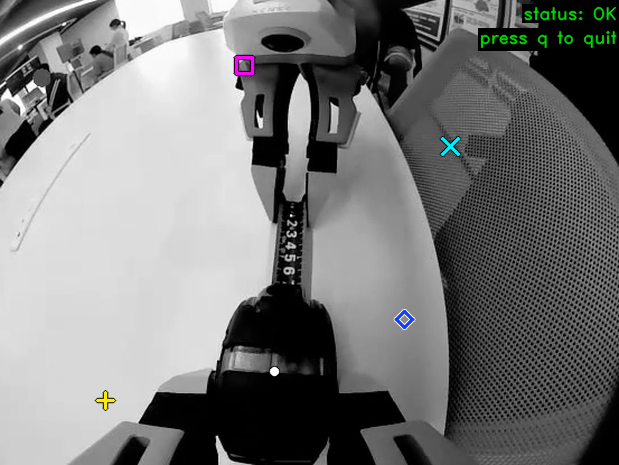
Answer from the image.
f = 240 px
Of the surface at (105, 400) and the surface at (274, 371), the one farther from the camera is the surface at (105, 400).
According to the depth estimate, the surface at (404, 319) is 16 centimeters from the camera.
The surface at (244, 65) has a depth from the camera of 14 centimeters.
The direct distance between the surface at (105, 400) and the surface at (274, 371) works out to 18 centimeters.
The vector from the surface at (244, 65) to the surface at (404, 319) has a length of 23 centimeters.
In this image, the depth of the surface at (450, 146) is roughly 25 centimeters.
